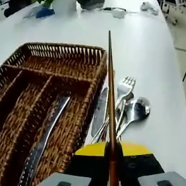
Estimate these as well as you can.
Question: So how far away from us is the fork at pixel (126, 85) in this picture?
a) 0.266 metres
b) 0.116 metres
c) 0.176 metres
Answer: a) 0.266 metres

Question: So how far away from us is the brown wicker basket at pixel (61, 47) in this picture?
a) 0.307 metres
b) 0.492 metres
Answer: a) 0.307 metres

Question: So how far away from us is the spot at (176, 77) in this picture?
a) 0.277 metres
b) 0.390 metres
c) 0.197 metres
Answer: a) 0.277 metres

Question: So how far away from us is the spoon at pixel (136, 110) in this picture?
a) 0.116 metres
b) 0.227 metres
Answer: b) 0.227 metres

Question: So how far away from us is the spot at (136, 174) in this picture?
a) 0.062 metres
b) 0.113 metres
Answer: a) 0.062 metres

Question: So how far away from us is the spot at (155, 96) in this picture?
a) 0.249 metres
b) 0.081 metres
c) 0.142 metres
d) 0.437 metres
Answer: a) 0.249 metres

